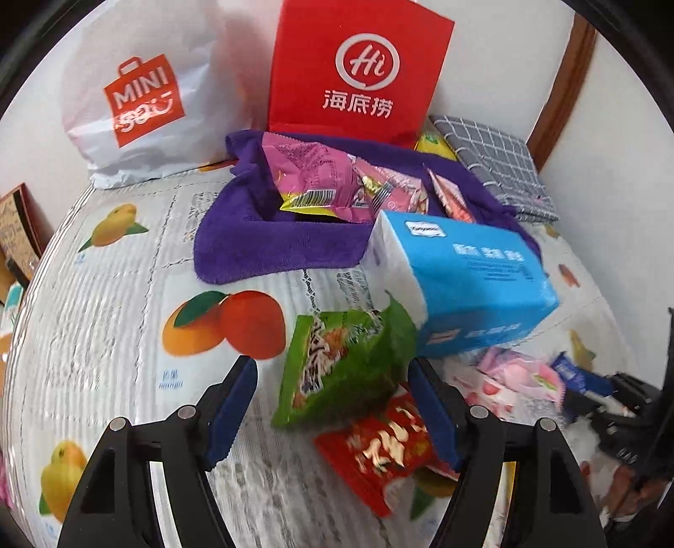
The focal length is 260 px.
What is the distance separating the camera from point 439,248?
14.8 cm

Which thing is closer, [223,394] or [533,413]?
[223,394]

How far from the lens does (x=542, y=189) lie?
446 millimetres

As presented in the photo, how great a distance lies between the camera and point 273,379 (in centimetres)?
14.2

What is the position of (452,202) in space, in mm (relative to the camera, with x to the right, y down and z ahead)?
(144, -108, 272)

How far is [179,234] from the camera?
7.71 inches

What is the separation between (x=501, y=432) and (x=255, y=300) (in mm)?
159

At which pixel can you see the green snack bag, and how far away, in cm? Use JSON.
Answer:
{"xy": [341, 363], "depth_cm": 11.0}

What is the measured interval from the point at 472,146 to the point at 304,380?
50.2cm

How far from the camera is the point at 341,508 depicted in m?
0.100

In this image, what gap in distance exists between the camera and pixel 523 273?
0.155 m

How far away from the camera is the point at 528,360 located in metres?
0.136

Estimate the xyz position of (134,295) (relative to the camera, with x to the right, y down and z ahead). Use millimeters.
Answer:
(-147, 2, 152)

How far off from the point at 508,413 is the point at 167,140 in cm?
40.7

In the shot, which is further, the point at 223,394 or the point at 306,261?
the point at 306,261

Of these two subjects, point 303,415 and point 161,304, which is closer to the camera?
point 303,415

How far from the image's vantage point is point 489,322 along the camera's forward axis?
143mm

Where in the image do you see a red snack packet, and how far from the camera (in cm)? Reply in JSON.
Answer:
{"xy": [378, 455], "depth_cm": 10.4}

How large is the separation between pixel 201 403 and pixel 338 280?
5.48 inches

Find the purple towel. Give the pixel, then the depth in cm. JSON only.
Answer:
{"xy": [270, 236], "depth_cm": 16.8}
